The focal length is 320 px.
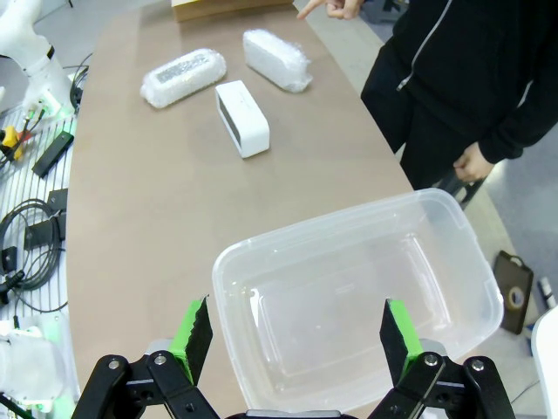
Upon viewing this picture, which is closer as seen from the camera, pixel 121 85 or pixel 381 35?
pixel 121 85

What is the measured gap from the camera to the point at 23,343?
0.41 metres

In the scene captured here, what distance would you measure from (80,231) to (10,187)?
1.617ft

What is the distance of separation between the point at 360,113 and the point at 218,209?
0.33 metres

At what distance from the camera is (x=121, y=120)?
1.877 ft

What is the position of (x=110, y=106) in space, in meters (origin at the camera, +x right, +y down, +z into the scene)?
(-0.367, -0.240, 0.592)

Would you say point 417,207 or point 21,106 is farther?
point 21,106

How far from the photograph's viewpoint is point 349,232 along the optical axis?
406 millimetres

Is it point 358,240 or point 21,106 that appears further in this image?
point 21,106

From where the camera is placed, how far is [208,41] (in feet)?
2.25

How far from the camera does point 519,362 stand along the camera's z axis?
45.19 inches

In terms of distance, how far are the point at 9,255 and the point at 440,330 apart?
36.20 inches

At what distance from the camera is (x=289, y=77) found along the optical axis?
22.00 inches

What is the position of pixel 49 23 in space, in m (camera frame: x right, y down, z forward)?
(-2.784, -2.350, 2.560)

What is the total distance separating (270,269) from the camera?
421 millimetres

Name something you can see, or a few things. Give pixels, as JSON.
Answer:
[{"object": "clear bin", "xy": [349, 289]}]

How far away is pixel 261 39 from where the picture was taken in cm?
56.0

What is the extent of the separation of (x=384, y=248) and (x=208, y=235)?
265mm
